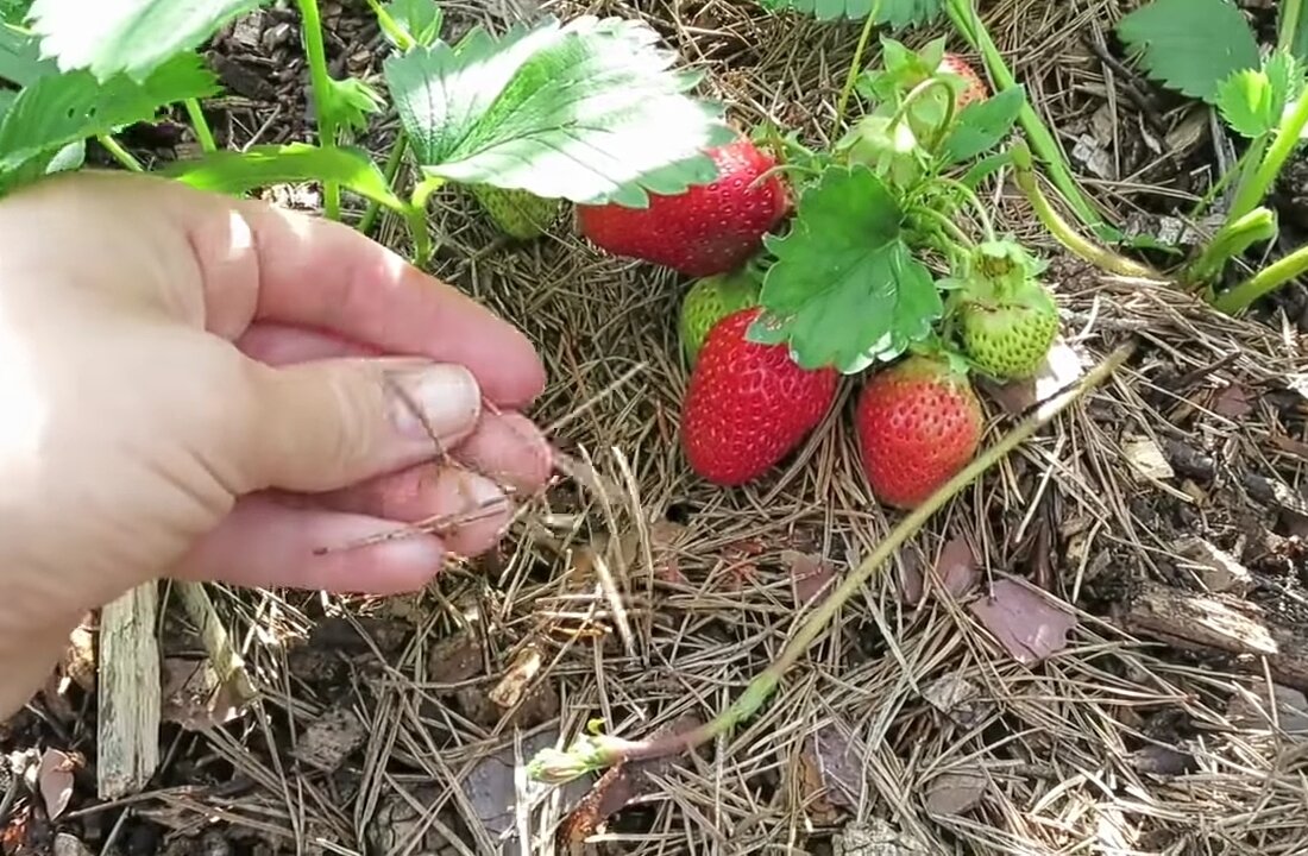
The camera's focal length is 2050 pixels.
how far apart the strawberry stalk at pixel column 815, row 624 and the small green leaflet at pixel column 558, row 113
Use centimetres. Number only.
11.7

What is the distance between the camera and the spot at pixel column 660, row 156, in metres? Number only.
0.381

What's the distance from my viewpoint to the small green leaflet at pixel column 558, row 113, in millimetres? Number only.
389

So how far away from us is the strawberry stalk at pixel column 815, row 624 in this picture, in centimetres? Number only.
42.1

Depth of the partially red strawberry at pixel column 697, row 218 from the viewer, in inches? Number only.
16.3

